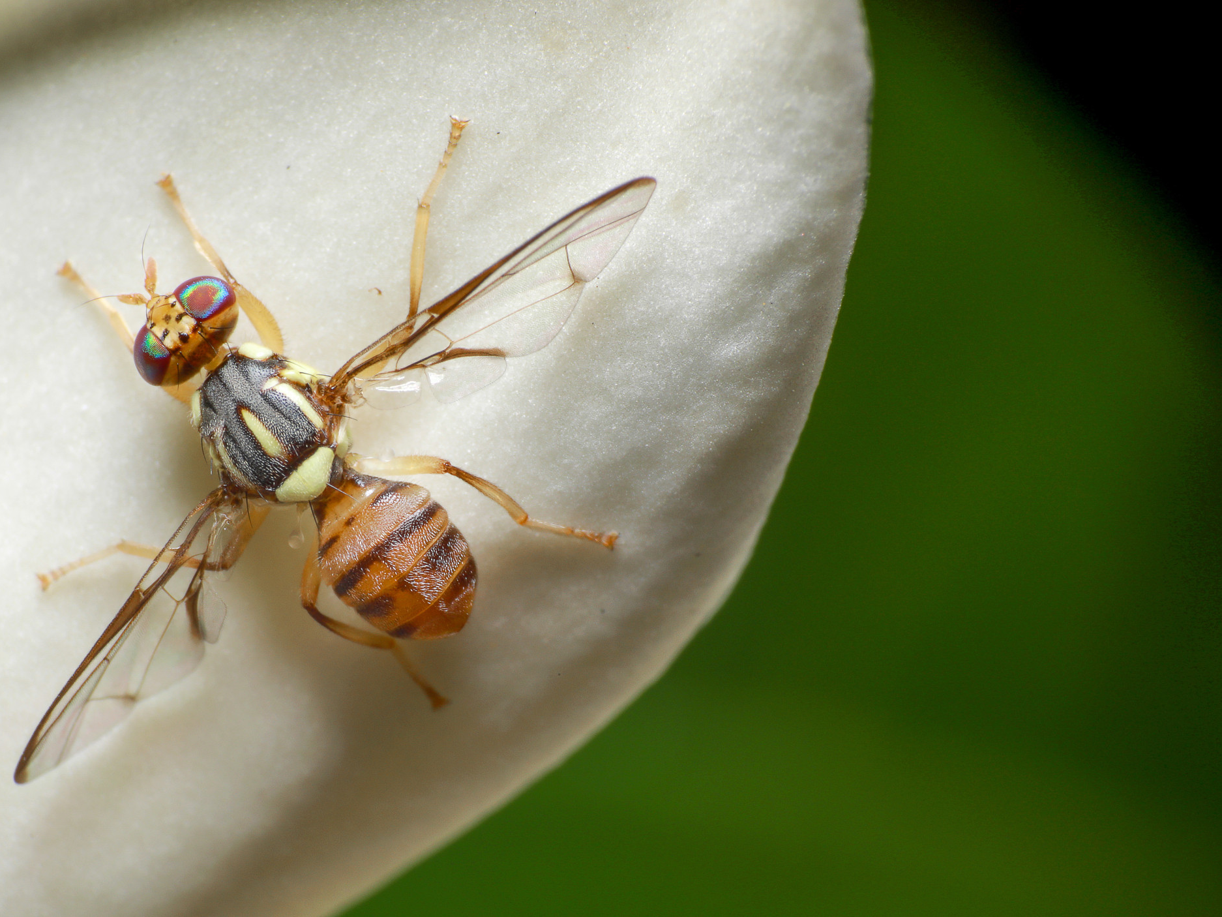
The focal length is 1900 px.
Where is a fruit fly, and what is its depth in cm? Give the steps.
Position in the image: (319, 462)
Opposite edges: (15, 775), (651, 178)
Apparent span = sqrt((651 - 15)^2 + (775 - 178)^2) = 872 px
Real span: about 1.5 cm
Depth = focal length * real span / apparent span = 1900 * 1.5 / 872 = 3.3 cm
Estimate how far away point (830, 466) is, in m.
0.039
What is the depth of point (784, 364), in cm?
2.9
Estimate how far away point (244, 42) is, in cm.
3.0
